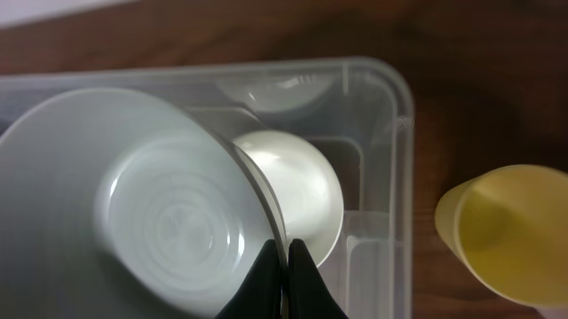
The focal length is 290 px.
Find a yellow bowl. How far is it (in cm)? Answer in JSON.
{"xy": [501, 213], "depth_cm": 22.1}
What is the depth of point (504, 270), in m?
0.19
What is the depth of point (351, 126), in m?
0.27
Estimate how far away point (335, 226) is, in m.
0.22
